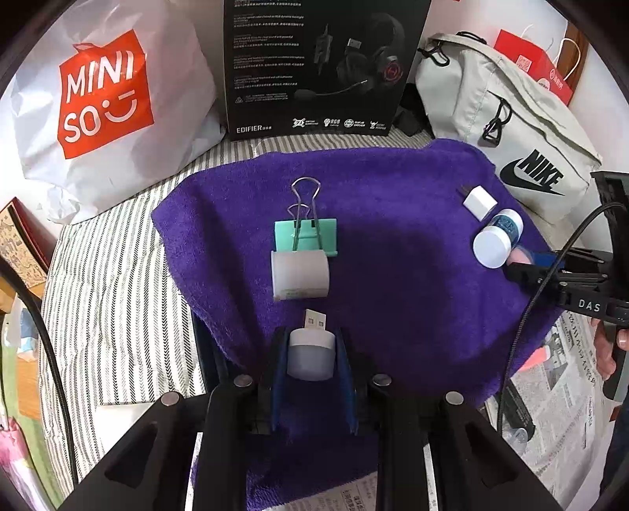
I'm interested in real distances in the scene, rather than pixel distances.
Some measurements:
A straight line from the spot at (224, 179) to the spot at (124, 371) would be 155 mm long.
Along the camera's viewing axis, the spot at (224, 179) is 160 mm out.
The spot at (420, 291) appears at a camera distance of 161 mm.
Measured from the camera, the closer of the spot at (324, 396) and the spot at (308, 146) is the spot at (324, 396).
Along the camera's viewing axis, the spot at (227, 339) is 109 mm out.
